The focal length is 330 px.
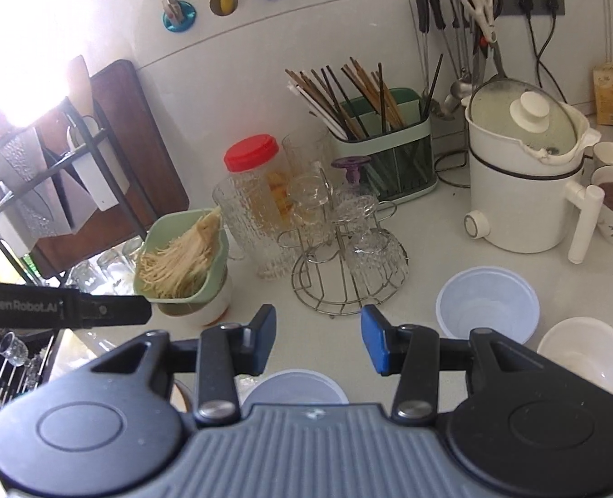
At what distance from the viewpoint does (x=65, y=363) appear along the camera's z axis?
1.607ft

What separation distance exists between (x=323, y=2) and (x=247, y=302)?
500 millimetres

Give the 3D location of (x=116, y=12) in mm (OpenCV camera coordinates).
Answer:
(-324, -388, 388)

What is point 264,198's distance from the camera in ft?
1.575

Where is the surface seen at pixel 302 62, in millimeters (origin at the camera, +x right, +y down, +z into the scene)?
(-9, -312, 501)

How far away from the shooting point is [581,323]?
26.0 cm

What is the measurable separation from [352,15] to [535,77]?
44.4cm

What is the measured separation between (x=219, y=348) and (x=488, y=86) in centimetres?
48.2

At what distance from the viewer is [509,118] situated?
349 millimetres

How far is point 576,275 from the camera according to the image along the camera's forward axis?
0.348m

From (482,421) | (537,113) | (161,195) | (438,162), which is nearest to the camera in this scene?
(482,421)

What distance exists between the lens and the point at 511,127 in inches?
13.51

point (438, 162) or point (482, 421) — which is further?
point (438, 162)

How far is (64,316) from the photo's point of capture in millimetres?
126

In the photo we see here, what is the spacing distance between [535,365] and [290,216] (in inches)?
16.89

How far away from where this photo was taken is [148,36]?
429mm

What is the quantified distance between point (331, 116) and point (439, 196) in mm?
243

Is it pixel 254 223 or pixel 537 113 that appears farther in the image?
pixel 254 223

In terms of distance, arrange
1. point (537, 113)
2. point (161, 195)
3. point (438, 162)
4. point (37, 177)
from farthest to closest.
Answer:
point (438, 162)
point (161, 195)
point (37, 177)
point (537, 113)

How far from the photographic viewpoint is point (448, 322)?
35.8 centimetres

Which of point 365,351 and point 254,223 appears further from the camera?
point 254,223

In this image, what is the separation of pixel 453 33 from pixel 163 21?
484mm

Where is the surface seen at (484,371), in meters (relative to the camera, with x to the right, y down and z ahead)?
(0.041, 0.029, 0.066)
